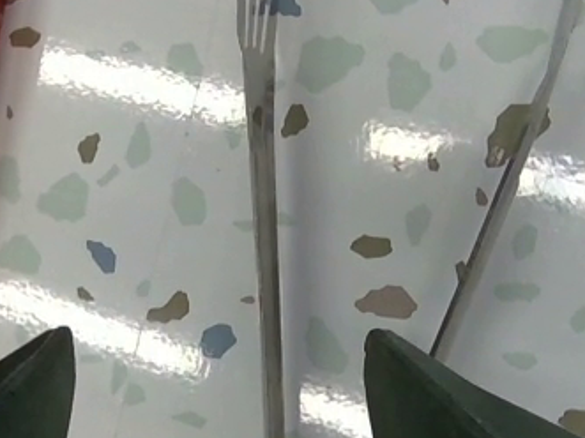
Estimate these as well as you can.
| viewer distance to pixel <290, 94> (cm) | 25.1 |
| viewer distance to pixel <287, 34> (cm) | 25.0 |
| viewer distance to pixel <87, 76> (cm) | 26.7 |
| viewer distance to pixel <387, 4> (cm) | 24.3 |
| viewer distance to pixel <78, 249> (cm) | 27.2 |
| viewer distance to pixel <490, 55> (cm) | 23.7 |
